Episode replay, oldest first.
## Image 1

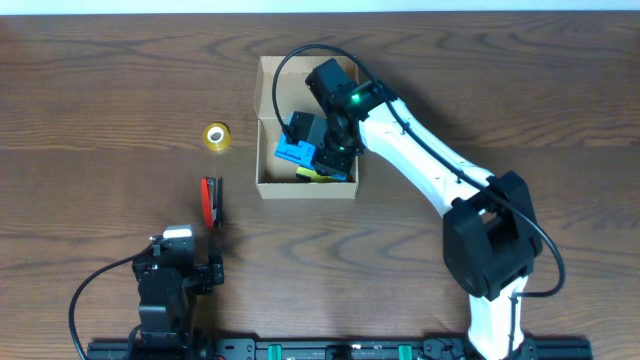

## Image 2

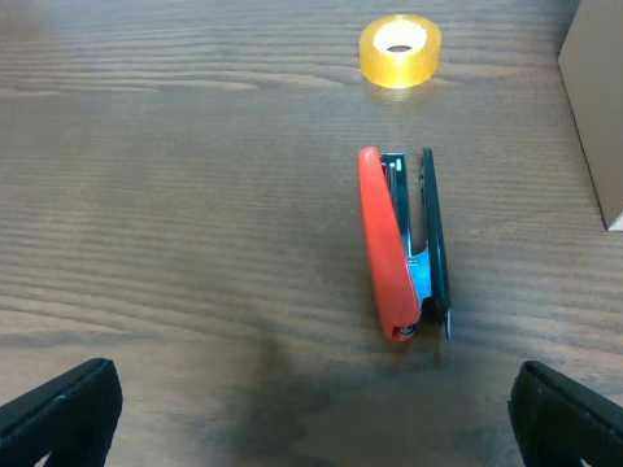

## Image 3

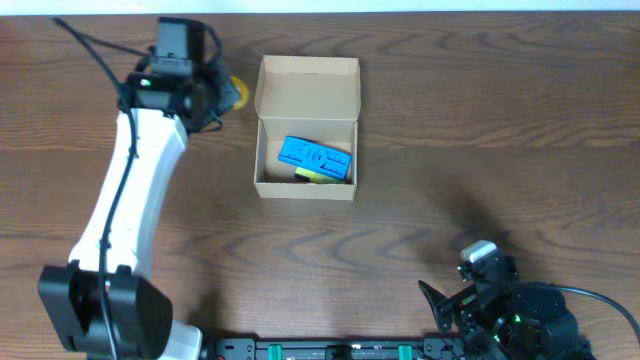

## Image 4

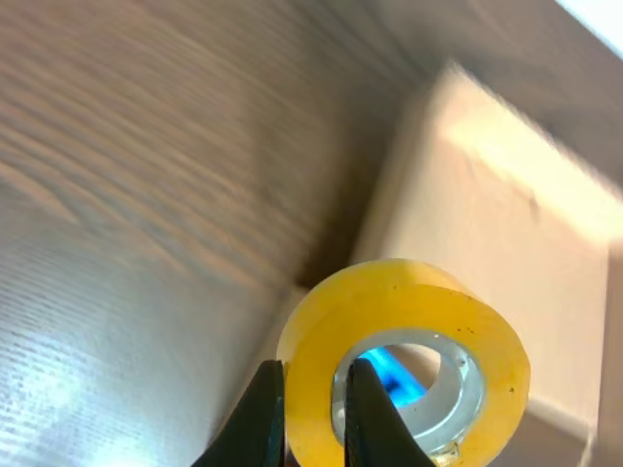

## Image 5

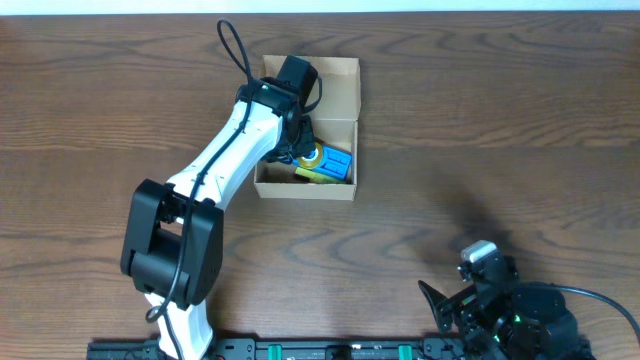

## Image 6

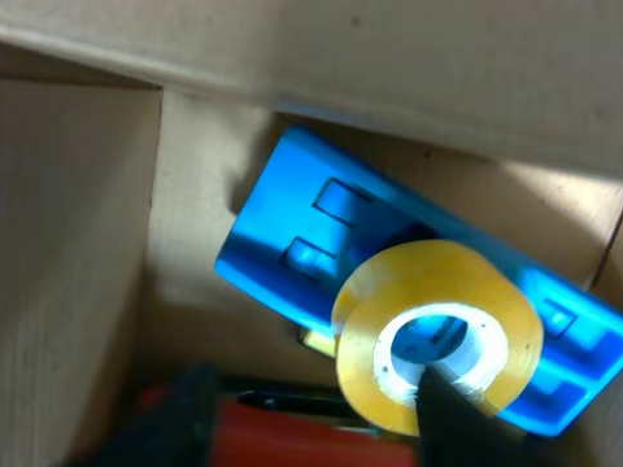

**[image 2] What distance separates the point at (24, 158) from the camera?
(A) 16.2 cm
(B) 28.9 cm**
(B) 28.9 cm

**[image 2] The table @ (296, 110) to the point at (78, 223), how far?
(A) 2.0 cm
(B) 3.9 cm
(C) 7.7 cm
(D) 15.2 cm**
(D) 15.2 cm

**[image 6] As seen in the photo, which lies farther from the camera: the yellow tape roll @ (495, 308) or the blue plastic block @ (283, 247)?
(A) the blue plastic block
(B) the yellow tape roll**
(A) the blue plastic block

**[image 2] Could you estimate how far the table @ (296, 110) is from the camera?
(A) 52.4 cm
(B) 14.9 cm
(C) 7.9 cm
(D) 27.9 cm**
(D) 27.9 cm

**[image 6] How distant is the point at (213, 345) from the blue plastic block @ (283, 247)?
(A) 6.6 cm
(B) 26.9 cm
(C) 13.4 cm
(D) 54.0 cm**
(A) 6.6 cm

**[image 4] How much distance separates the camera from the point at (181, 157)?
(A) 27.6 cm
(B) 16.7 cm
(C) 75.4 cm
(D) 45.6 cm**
(A) 27.6 cm

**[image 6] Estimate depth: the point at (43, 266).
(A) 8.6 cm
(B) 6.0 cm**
(A) 8.6 cm

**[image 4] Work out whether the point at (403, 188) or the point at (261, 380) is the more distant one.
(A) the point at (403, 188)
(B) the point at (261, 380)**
(A) the point at (403, 188)

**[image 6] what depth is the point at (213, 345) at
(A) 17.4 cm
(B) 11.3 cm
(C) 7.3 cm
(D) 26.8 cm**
(A) 17.4 cm

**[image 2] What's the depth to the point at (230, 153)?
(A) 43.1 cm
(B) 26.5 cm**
(B) 26.5 cm

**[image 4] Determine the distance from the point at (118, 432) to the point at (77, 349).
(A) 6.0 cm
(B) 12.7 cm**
(A) 6.0 cm

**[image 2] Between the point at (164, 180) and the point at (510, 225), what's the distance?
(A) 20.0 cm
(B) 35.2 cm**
(A) 20.0 cm

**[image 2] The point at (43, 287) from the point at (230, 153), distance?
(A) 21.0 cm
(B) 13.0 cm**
(B) 13.0 cm

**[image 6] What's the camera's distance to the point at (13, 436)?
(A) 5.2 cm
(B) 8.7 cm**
(B) 8.7 cm

